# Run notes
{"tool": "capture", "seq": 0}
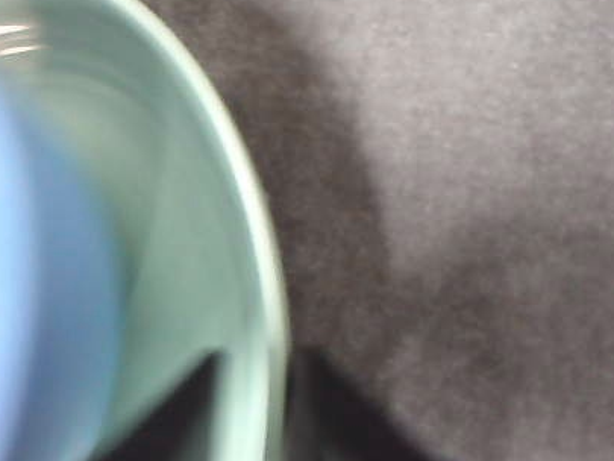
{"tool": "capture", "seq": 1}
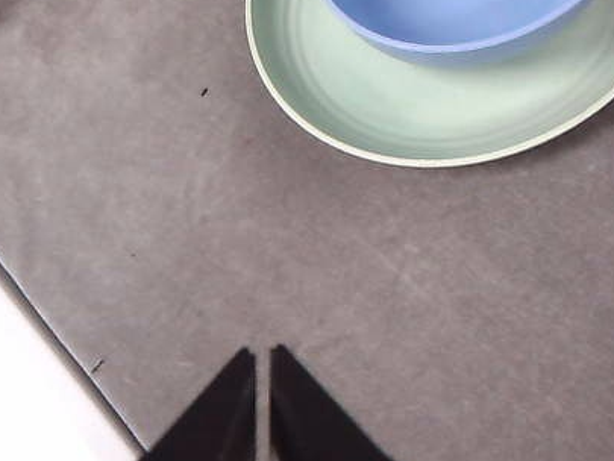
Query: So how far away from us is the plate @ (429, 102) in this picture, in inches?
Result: 12.9 inches
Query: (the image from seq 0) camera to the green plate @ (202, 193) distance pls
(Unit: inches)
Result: 5.5 inches
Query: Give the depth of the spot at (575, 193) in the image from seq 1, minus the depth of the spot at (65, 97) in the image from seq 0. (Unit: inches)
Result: 5.7 inches
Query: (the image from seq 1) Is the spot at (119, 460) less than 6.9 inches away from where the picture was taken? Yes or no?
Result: no
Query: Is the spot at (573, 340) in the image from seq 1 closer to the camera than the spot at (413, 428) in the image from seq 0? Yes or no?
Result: no
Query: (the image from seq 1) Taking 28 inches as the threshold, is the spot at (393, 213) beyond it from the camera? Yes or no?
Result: no
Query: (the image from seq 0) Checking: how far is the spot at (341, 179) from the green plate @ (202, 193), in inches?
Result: 1.1 inches
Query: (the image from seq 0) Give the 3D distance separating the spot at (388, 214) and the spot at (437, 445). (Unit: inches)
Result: 1.7 inches
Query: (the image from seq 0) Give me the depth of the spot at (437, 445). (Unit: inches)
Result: 5.1 inches
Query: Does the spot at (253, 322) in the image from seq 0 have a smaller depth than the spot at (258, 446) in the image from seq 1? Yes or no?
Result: yes
